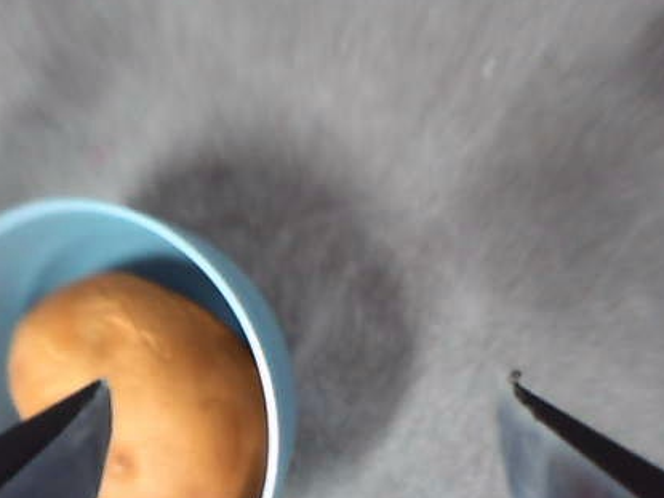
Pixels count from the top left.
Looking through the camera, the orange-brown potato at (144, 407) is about 193 millimeters away.
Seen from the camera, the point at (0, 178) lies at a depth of 267 millimeters.
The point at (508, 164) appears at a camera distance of 210 millimeters.
